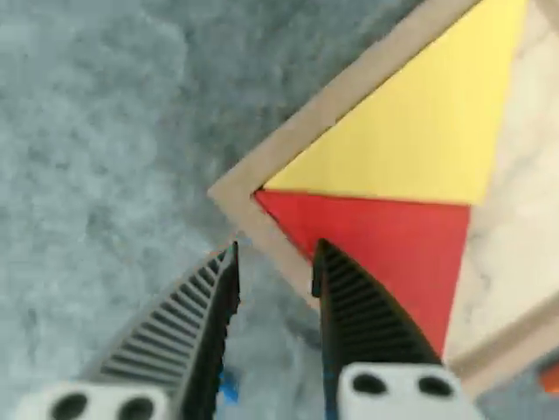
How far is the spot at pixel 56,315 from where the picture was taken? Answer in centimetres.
It's 15.3 centimetres away.
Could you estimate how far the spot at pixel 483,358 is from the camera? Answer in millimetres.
I'd estimate 137 millimetres.
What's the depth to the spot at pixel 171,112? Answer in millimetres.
Estimated at 128 millimetres.
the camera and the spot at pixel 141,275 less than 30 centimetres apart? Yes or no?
Yes
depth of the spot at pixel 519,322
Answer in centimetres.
The depth is 13.7 centimetres.
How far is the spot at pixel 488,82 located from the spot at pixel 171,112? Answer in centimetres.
They're about 9.5 centimetres apart.
